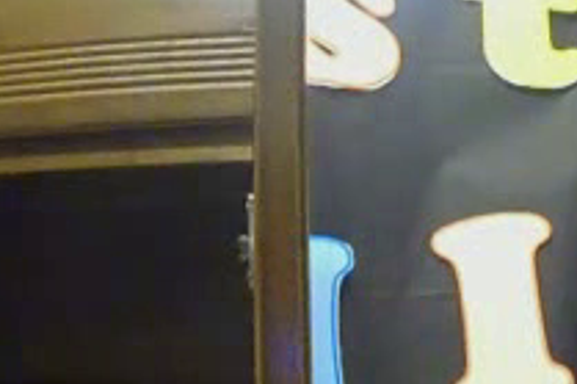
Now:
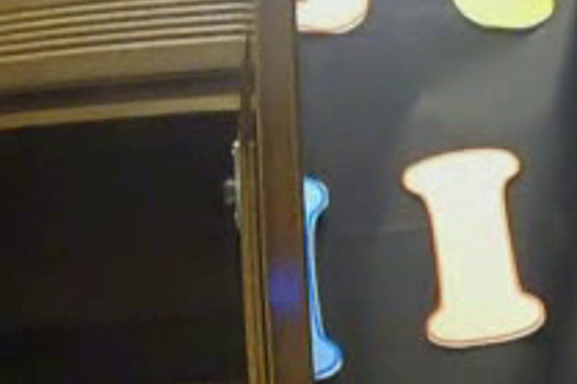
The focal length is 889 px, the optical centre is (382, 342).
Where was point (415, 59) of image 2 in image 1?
[446, 118]
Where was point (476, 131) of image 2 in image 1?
[507, 193]
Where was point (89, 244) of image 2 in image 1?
[105, 296]
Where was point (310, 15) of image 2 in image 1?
[337, 69]
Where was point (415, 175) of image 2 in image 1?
[444, 238]
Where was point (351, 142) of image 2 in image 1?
[379, 203]
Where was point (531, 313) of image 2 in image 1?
[560, 382]
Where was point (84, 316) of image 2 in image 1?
[96, 369]
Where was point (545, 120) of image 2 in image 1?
out of view
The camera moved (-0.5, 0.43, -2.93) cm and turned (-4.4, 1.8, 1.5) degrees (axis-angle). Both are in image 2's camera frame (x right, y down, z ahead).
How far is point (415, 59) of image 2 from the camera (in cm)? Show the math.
Same point in image 1: (446, 118)
Lens distortion: too large to triangulate
Estimated depth ≈ 131.0 cm
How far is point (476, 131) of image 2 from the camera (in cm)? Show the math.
Same point in image 1: (507, 193)
Lens distortion: too large to triangulate
Estimated depth ≈ 131.6 cm
